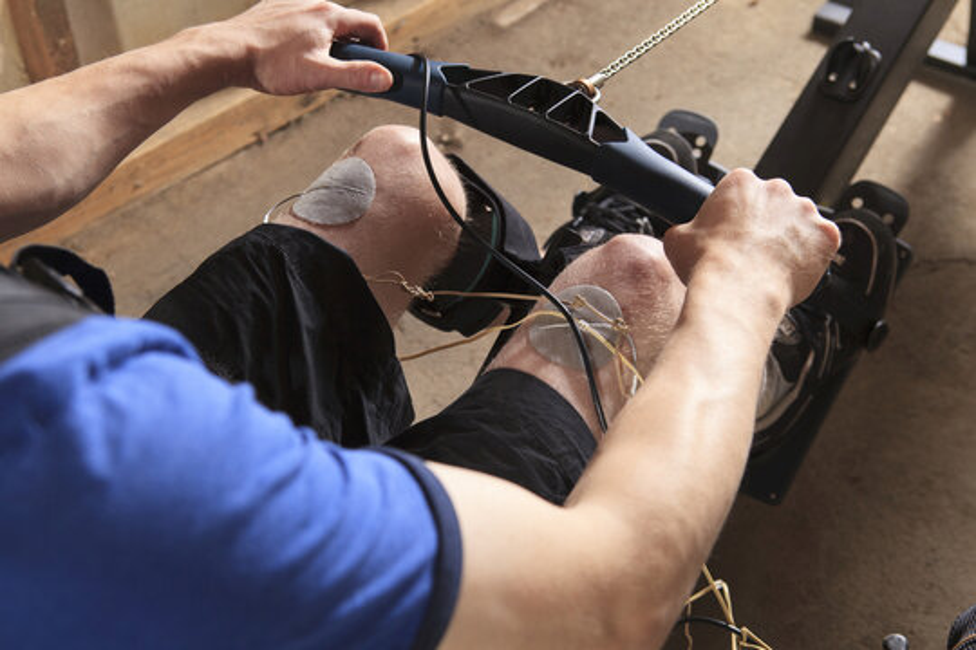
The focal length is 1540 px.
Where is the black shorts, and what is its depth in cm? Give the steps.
Location: (356, 367)
Opposite edges: (187, 280), (581, 472)
Span in the image = √((581 - 187)² + (472 - 280)²) = 438 px
True span ≈ 40.6 cm
Depth = focal length × true span / span in the image = 1540 × 40.6 / 438 = 142.7 cm
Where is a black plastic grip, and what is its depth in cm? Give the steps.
Location: (543, 127)
Opposite edges: (337, 44), (705, 195)
Span in the image = √((705 - 337)² + (195 - 44)²) = 398 px
True span ≈ 38.7 cm
Depth = focal length × true span / span in the image = 1540 × 38.7 / 398 = 149.7 cm
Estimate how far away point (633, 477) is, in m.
1.159
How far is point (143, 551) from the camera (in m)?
0.961
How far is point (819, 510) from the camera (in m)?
1.953
